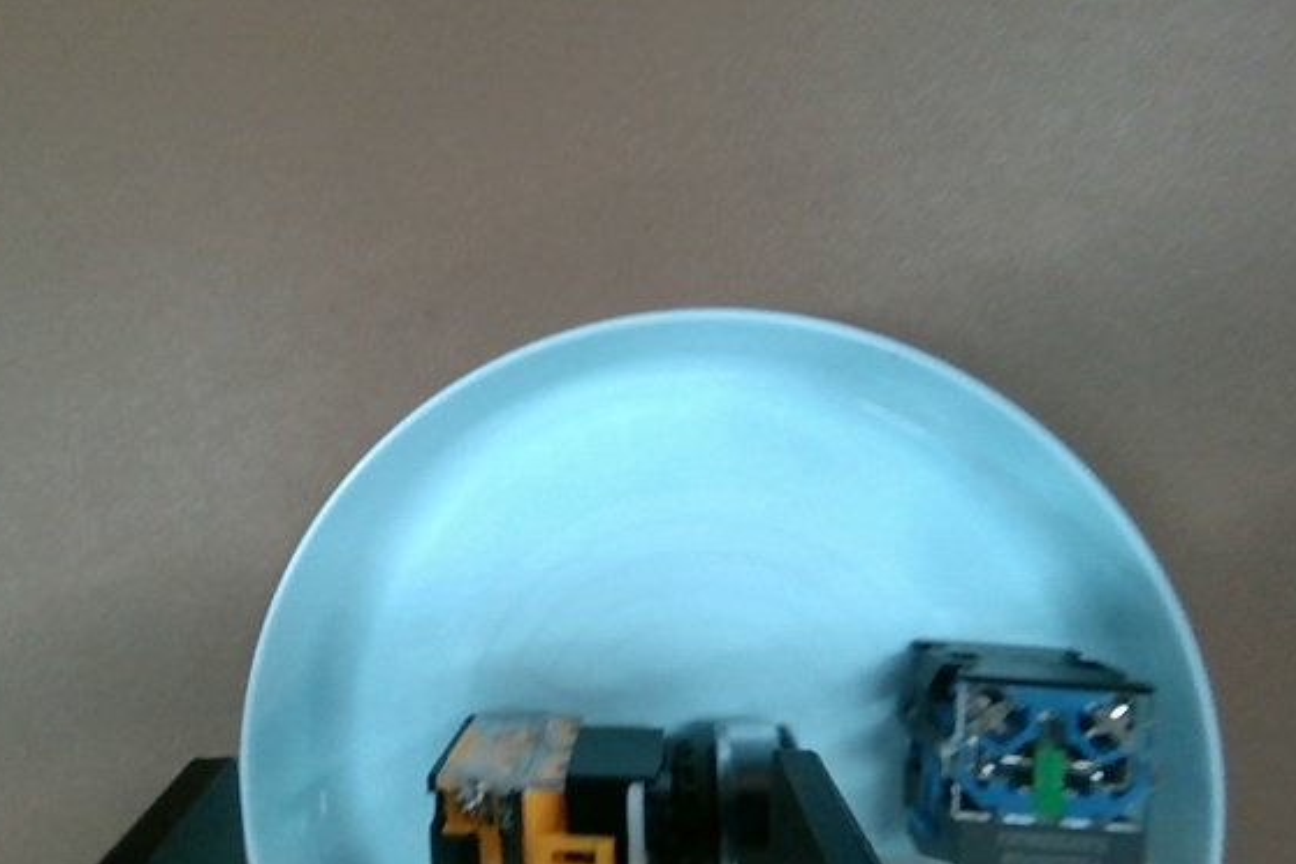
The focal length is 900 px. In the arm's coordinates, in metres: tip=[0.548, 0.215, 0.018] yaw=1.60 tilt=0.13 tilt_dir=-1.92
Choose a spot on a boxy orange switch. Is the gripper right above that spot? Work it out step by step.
Boxy orange switch: at (543, 862)
Going straight down, the gripper lands at: (511, 773)
Offset right in the image: about 0.007 m
Offset up in the image: about -0.012 m
Image right, in the arm's axes = (cos(yaw), sin(yaw)) = (cos(1.60), sin(1.60)) = (-0.029, 1.000)
Image up, in the arm's axes = (-sin(yaw), cos(yaw)) = (-1.000, -0.029)
Move = offset right * image right + offset up * image up = 0.007 * (-0.029, 1.000) + (-0.012) * (-1.000, -0.029) = (0.012, 0.007) m
New position = tip + move = (0.548, 0.215) + (0.012, 0.007) = (0.560, 0.222) m
Distance to move = sqrt(0.012^2 + 0.007^2) = 0.014 m
Lined up (within 0.02 m)? 0.014 < 0.02, so yes
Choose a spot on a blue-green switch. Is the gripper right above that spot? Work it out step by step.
Blue-green switch: at (1046, 779)
Going straight down, the gripper lands at: (511, 773)
Offset right in the image: about 0.093 m
Offset up in the image: about 0.001 m
Image right, in the arm's axes = (cos(yaw), sin(yaw)) = (cos(1.60), sin(1.60)) = (-0.029, 1.000)
Image up, in the arm's axes = (-sin(yaw), cos(yaw)) = (-1.000, -0.029)
Move = offset right * image right + offset up * image up = 0.093 * (-0.029, 1.000) + 0.001 * (-1.000, -0.029) = (-0.004, 0.093) m
New position = tip + move = (0.548, 0.215) + (-0.004, 0.093) = (0.544, 0.308) m
Distance to move = sqrt((-0.004)^2 + 0.093^2) = 0.093 m
Lined up (within 0.02 m)? 0.093 >= 0.02, so no
